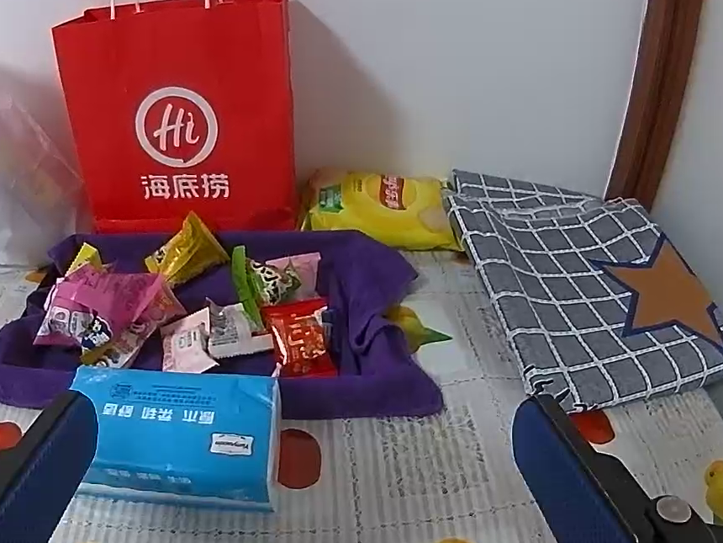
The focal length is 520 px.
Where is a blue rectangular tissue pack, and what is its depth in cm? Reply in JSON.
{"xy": [194, 440], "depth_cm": 30.7}
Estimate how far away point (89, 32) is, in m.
0.423
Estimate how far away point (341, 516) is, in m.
0.320
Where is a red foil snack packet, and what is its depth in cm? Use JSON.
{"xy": [297, 326], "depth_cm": 41.9}
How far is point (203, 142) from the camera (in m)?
0.492
